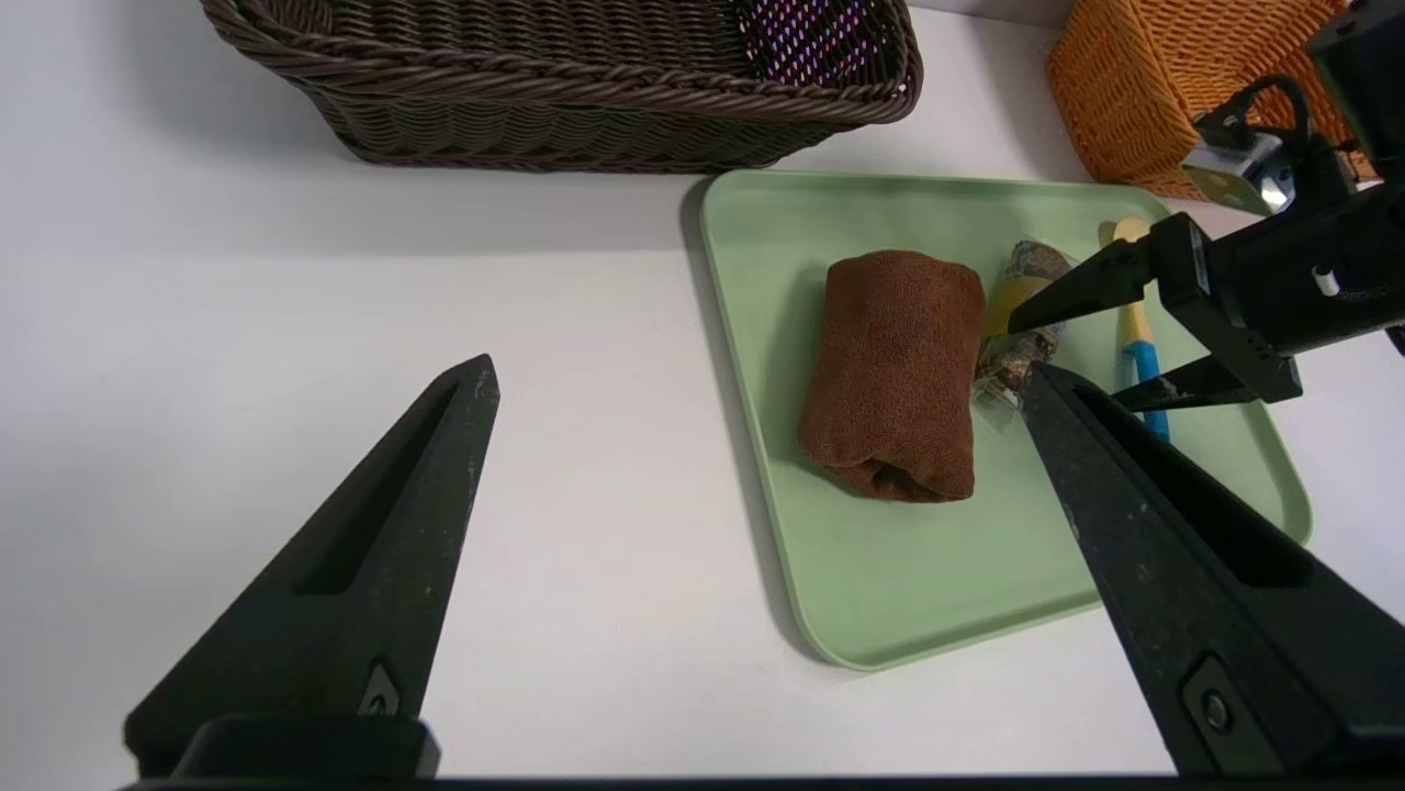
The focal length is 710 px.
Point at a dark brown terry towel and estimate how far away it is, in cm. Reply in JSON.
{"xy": [885, 419], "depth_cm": 31.2}
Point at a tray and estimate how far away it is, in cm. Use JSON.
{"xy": [914, 578], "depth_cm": 35.0}
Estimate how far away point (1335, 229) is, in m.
0.29
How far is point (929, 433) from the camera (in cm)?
31.4
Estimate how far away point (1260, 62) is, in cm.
61.6
